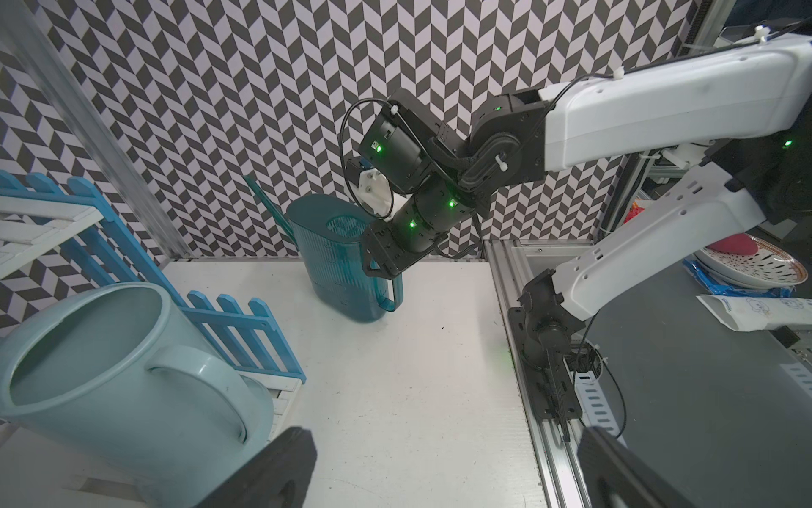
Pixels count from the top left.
versus the pale blue can at pixel (110, 373), the dark teal can at pixel (338, 259) in camera depth: farther
The side of the image the pale blue can at pixel (110, 373) must move toward to reach the dark teal can at pixel (338, 259) is the right.
Vertical direction in the photo, the pale blue can at pixel (110, 373) to the dark teal can at pixel (338, 259): up.
